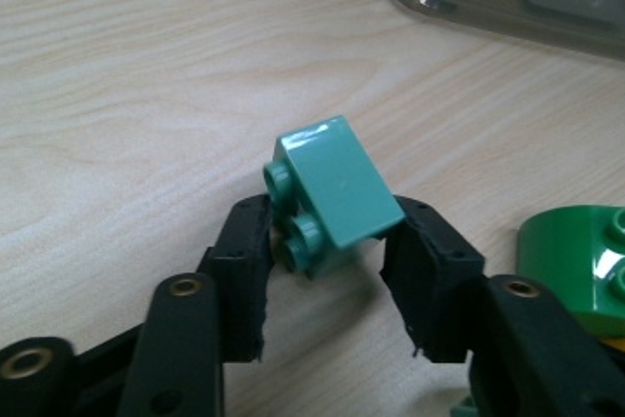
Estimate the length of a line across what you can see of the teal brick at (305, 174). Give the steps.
Actual span ≈ 3.0 cm
Edge pixels: (281, 135), (349, 246)
Apparent span = sqrt((349 - 281)^2 + (246 - 135)^2) = 130 px
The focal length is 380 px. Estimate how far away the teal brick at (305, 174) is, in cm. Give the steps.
Depth = focal length * actual span / apparent span = 380 * 3.0 / 130 = 8.8 cm
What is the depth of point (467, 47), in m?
0.163
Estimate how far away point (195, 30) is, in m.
0.144
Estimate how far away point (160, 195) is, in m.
0.115
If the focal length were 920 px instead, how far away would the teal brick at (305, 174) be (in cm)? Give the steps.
Depth = focal length * actual span / apparent span = 920 * 3.0 / 130 = 21.2 cm
